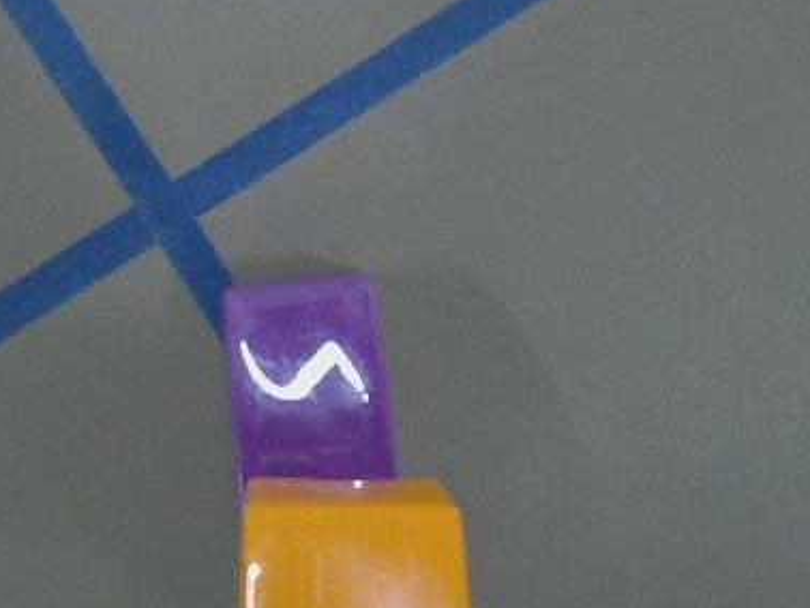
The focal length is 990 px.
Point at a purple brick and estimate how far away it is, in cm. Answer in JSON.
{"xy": [305, 356], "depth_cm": 19.5}
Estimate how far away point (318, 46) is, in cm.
21.9
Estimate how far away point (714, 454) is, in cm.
22.2
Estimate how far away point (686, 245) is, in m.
0.22
